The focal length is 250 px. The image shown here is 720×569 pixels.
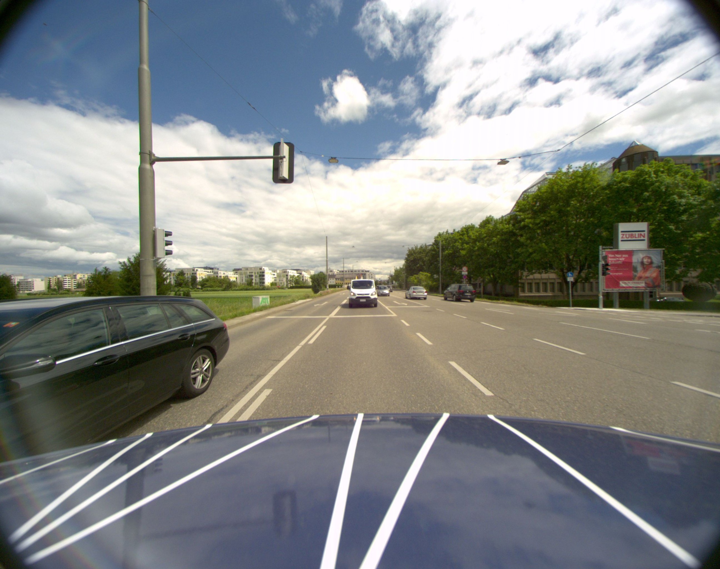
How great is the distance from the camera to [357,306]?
19.0 metres

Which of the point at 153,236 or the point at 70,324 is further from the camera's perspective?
the point at 153,236

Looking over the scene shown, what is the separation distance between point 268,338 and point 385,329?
13.3ft

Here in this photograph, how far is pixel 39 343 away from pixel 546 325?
12.7m

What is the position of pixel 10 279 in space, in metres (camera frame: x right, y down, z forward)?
(-29.66, -0.62, 21.38)

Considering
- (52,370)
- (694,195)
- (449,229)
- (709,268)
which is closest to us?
(52,370)

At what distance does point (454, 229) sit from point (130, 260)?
4909 centimetres

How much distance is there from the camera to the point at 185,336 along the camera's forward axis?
3587 millimetres

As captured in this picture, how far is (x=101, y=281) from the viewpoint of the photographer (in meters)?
19.9

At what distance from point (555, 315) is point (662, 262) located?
17021 millimetres

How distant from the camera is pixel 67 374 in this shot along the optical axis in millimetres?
2301

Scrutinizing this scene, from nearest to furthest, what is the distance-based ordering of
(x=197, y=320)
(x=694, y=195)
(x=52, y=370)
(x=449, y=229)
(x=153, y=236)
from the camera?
1. (x=52, y=370)
2. (x=197, y=320)
3. (x=153, y=236)
4. (x=694, y=195)
5. (x=449, y=229)

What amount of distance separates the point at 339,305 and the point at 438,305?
794 cm

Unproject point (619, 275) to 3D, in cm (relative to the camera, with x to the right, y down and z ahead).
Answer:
(2004, -92, 1962)

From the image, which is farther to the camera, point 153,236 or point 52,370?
point 153,236

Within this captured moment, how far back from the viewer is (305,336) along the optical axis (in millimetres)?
8289

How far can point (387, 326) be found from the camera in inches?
398

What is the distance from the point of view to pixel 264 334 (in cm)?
892

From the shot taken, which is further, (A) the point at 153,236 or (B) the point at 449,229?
(B) the point at 449,229

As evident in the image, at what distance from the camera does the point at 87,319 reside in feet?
8.30

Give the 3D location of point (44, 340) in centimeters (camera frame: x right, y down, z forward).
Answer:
(-263, 44, 210)

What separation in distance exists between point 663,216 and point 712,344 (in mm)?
21156

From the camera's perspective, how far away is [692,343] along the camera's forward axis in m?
6.94
